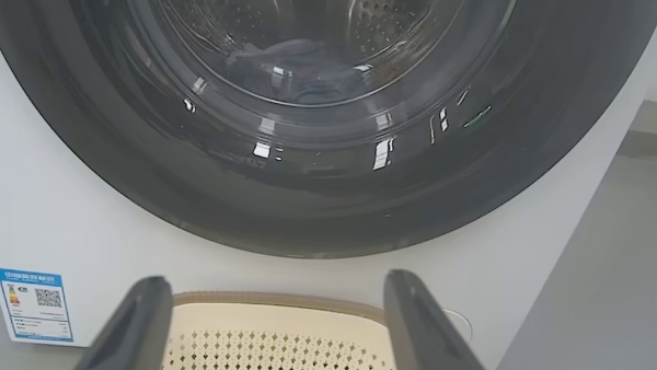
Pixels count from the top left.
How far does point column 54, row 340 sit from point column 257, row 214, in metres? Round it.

around 0.30 m

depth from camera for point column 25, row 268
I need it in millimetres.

around 486 mm

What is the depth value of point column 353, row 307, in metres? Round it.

around 0.52 m

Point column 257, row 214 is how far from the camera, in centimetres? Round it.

around 43 cm

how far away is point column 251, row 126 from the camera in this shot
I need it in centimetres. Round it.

around 43 cm

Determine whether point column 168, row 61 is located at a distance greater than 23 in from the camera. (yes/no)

no

